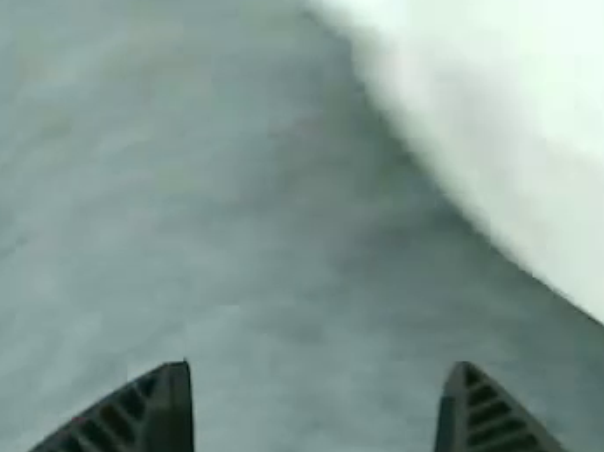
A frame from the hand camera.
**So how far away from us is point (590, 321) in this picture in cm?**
about 23.1cm

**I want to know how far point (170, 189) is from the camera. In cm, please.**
about 25.1cm

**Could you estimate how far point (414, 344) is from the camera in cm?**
about 23.6cm

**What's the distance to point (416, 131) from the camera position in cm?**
about 24.5cm

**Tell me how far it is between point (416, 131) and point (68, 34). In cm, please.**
about 12.1cm

